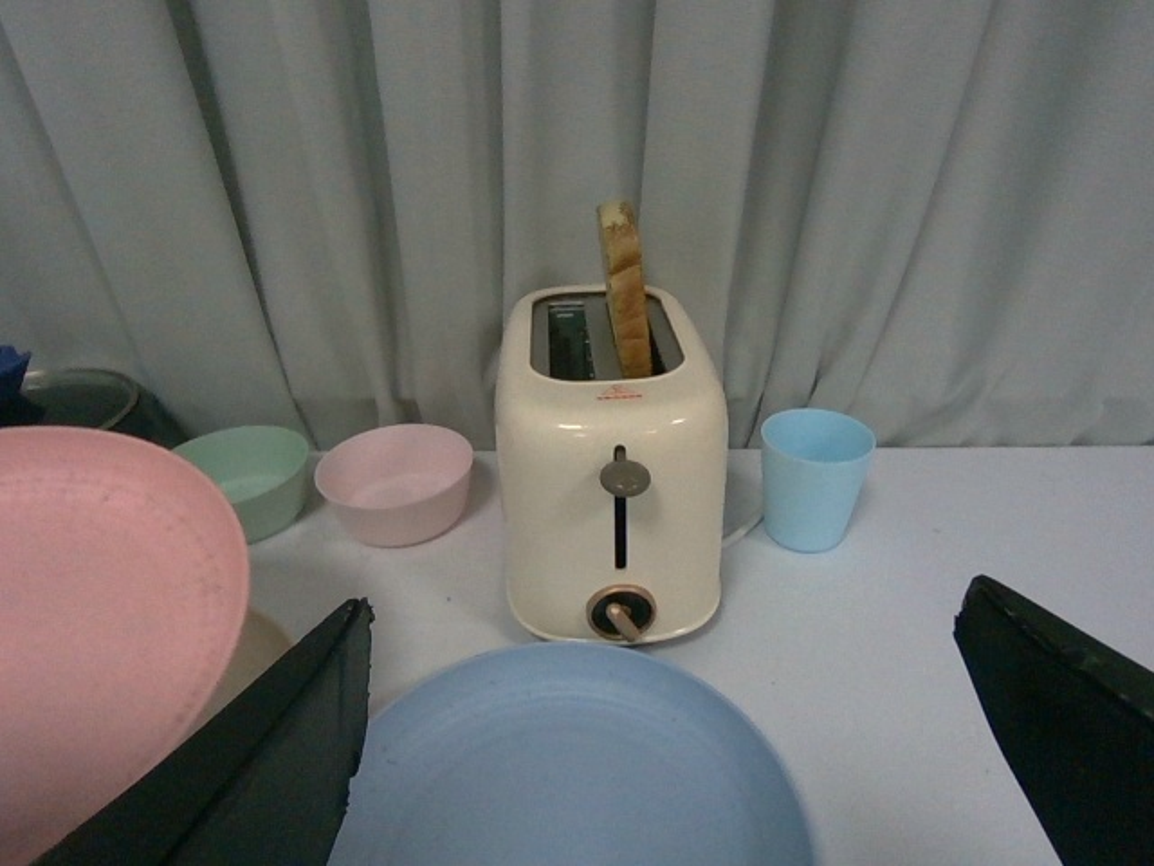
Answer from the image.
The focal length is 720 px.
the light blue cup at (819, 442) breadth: 6.4 cm.
